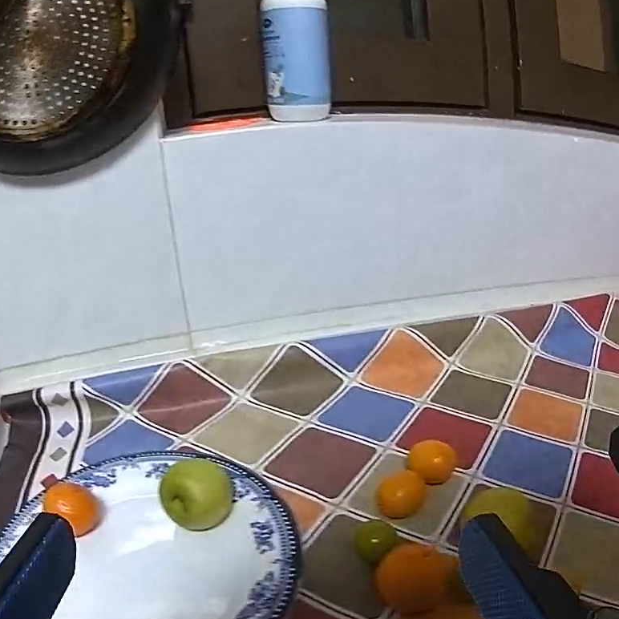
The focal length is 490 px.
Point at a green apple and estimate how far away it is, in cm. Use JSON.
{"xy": [194, 492], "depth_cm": 30.9}
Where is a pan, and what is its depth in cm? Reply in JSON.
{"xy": [42, 91], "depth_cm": 29.8}
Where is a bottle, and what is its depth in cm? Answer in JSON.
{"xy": [293, 10], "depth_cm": 33.9}
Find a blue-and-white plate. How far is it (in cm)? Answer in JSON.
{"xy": [163, 612], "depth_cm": 27.1}
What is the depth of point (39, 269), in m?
0.41
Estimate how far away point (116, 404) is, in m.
0.45
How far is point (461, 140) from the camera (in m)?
0.42
